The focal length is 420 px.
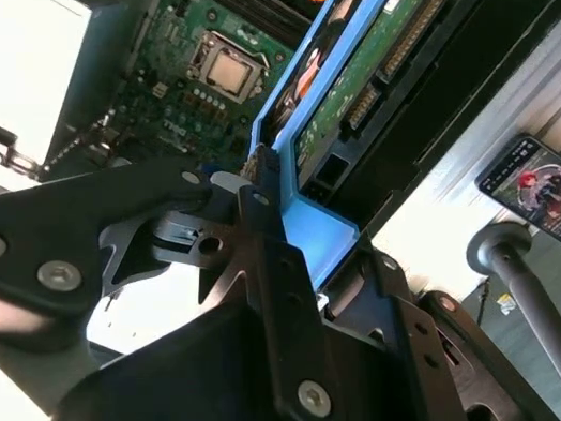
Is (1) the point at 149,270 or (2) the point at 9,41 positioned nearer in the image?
(1) the point at 149,270

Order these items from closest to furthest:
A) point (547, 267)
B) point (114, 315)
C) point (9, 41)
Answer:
point (9, 41), point (114, 315), point (547, 267)

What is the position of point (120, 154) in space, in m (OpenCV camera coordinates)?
(-0.150, -0.052, 0.395)

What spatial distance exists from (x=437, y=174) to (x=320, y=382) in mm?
475

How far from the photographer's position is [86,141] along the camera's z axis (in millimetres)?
407

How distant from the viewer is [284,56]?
42.3 centimetres

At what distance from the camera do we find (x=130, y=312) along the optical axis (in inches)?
24.64

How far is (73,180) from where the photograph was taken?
8.7cm

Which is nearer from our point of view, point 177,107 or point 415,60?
point 415,60

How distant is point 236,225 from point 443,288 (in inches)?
21.60

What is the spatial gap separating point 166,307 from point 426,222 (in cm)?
38.5

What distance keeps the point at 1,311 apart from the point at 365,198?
97mm

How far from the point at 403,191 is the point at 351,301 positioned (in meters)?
0.04

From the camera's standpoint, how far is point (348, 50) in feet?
0.47

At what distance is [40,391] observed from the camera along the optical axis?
0.06 metres

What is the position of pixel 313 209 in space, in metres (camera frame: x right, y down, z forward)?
(0.009, 0.000, 0.124)

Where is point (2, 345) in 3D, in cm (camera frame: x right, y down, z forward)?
(-4.2, 2.0, 6.2)

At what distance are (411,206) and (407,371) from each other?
465 mm

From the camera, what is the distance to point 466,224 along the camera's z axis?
53.7 centimetres

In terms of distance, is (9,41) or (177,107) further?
(177,107)

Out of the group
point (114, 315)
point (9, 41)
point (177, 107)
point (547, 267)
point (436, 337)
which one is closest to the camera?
point (436, 337)

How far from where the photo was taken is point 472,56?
0.351 feet

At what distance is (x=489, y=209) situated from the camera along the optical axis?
52.5 cm
